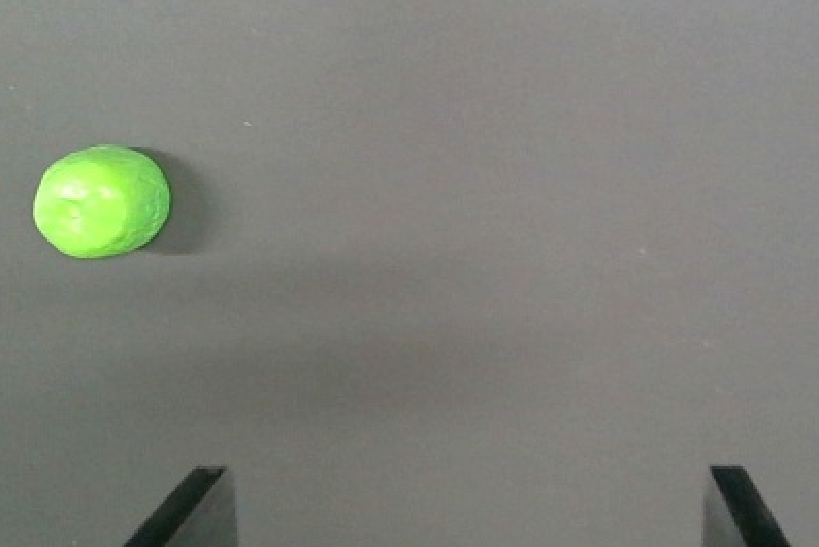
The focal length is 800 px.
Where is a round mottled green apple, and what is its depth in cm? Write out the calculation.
Location: (104, 199)
Endpoints: (102, 145), (102, 256)
Size in the image = 256 - 145 = 111 px
Actual size ≈ 7.4 cm
Distance from the camera = focal length * actual size / size in the image = 800 * 7.4 / 111 = 53.3 cm
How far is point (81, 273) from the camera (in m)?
0.580
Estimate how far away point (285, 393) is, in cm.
60.0
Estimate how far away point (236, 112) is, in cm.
55.4
